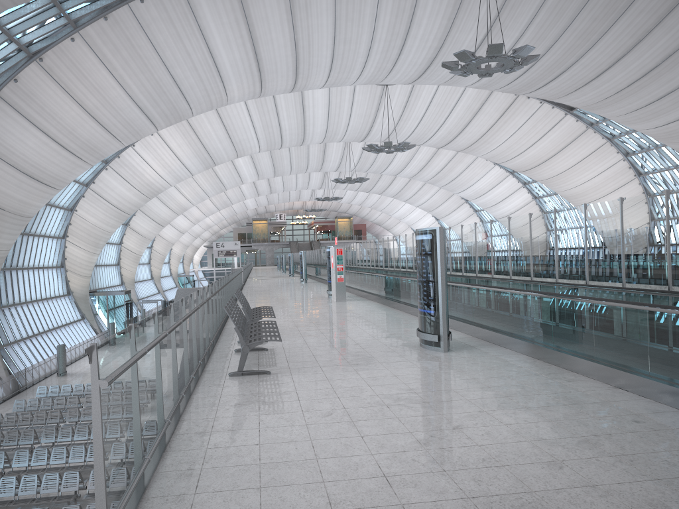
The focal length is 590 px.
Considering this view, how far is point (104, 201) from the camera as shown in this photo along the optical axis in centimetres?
4555

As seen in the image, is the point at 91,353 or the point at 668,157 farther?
the point at 668,157

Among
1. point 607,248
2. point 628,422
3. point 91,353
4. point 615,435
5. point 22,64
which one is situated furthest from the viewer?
point 22,64

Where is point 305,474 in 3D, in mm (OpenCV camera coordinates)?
(-234, 1512, 4032)

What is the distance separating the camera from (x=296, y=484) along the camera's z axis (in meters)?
3.87

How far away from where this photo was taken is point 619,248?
8.73 metres

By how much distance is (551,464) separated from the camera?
4.06 m

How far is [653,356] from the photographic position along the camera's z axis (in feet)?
18.9

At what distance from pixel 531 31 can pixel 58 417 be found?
28109mm

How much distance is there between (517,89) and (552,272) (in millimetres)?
29073

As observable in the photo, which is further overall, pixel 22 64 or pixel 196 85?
pixel 196 85

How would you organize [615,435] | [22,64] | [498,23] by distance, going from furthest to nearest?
[498,23] > [22,64] > [615,435]

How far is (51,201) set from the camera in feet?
131

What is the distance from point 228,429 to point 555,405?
3060mm

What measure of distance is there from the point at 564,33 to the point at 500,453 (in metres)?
30.4

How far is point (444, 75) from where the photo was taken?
3472 cm

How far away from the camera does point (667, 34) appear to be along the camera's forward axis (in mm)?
29673

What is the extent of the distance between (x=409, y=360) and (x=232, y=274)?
13981 mm

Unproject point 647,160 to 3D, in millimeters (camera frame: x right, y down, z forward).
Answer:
(24723, -7531, 47200)

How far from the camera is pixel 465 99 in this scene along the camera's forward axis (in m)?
46.1

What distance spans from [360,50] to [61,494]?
943 inches

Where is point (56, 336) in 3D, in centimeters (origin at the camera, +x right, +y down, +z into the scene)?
(-1958, 567, 4071)

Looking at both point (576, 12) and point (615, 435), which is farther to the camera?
point (576, 12)
